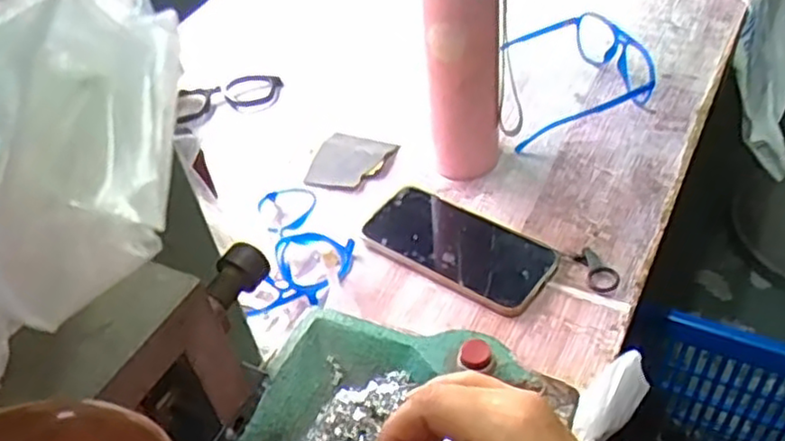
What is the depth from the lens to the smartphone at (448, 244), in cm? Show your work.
Edges: (378, 208), (541, 290)
Physical size across the line of sight ≈ 15.5 cm
Size in pixels = √((541 - 378)² + (290 - 208)²) = 182 px
Focal length ≈ 710 px
Distance from the camera = focal length × physical size / size in pixels = 710 × 15.5 / 182 = 60.5 cm
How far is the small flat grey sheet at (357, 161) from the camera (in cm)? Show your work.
Edges: (304, 183), (399, 146)
Physical size across the line of sight ≈ 9.8 cm
Size in pixels = √((399 - 304)² + (183 - 146)²) = 102 px
Distance from the camera = focal length × physical size / size in pixels = 710 × 9.8 / 102 = 68.2 cm
